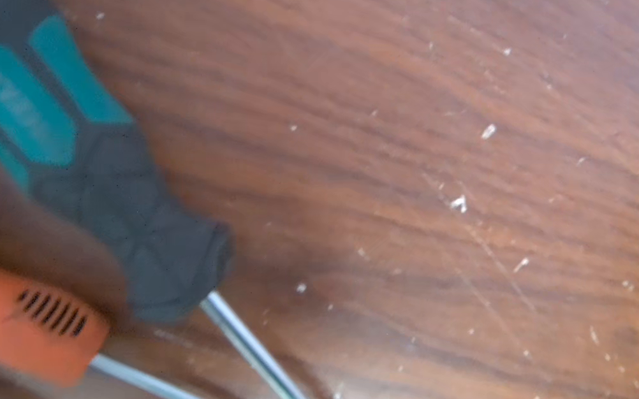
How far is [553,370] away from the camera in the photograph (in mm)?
143

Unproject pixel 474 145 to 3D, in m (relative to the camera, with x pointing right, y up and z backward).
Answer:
(0.050, 0.016, -0.132)

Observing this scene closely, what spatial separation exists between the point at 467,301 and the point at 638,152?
8.3cm

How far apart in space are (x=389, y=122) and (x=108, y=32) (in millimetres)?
77

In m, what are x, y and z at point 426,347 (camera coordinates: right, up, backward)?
(0.034, -0.043, -0.133)

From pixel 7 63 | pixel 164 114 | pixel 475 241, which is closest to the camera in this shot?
pixel 7 63

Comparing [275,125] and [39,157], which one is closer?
[39,157]

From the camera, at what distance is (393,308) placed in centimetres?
13.0

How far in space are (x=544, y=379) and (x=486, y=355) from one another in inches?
0.97

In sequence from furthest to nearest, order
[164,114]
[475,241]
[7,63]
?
[475,241] → [164,114] → [7,63]

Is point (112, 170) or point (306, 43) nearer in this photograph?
point (112, 170)

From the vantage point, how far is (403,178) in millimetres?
128

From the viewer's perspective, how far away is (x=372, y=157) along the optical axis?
125 millimetres

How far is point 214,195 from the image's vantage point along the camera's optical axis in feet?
0.383

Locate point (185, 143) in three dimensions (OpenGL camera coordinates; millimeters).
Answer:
(-34, 14, -115)

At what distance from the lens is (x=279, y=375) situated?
118mm

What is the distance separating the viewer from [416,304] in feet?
0.431

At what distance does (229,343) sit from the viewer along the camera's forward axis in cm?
12.0

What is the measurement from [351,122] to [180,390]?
8.1 centimetres

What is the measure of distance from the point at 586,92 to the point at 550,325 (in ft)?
0.247

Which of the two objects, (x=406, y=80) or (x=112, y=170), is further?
(x=406, y=80)

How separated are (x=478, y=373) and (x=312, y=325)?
57 mm

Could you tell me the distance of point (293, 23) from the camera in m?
0.118
